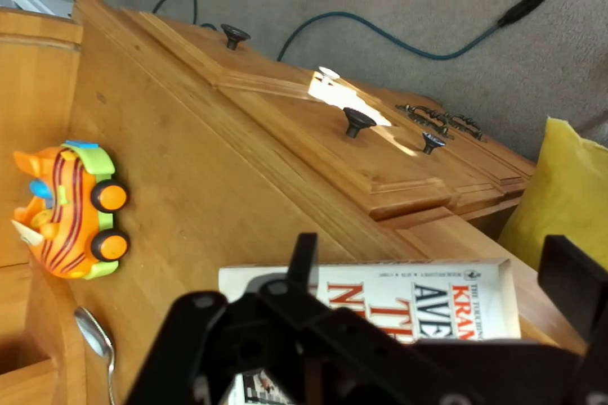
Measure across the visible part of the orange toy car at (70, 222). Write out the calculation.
True size ~ 11.9 cm
Edge pixels: (69, 140), (72, 278)
Size in pixels = sqrt((72 - 69)**2 + (278 - 140)**2) = 138 px
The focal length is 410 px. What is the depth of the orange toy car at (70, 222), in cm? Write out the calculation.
Depth = focal length * true size / size in pixels = 410 * 11.9 / 138 = 35.4 cm
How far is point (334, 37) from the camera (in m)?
1.17
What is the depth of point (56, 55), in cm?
39.0
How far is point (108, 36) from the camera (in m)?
0.37
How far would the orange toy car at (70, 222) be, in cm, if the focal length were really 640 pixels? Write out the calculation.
Depth = focal length * true size / size in pixels = 640 * 11.9 / 138 = 55.2 cm
